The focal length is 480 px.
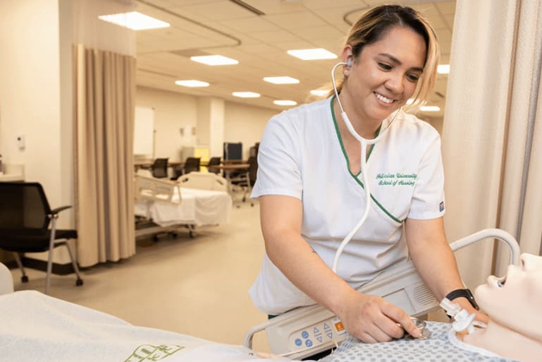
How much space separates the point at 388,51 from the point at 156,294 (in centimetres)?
281

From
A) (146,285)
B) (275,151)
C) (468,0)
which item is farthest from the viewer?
(146,285)

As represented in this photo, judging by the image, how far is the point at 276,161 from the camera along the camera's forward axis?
1.17 metres

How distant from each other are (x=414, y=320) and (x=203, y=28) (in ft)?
14.9

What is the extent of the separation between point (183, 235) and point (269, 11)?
108 inches

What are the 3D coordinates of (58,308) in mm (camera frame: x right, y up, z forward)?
(-634, -380, 1431)

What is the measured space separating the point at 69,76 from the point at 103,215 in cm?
112

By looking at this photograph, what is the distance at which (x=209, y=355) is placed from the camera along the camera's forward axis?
108 cm

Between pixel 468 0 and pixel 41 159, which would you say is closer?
pixel 468 0

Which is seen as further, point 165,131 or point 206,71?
point 165,131

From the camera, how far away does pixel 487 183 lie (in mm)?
1503

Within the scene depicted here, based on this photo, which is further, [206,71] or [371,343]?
[206,71]

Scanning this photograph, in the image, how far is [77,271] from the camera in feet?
11.7

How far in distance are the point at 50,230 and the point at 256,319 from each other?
158 cm

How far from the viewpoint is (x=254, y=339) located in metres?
2.76

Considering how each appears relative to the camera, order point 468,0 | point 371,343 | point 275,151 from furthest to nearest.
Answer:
point 468,0, point 275,151, point 371,343

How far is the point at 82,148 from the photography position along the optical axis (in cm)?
373

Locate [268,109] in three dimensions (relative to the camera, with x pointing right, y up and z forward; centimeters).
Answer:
(-6, 221, 1494)

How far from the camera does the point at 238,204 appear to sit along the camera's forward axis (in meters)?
8.62

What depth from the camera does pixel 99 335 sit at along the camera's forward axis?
50.5 inches

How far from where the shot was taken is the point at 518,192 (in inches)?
57.2

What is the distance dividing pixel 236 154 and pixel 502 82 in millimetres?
11704

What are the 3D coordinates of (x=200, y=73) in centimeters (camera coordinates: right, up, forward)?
(-114, 175, 784)
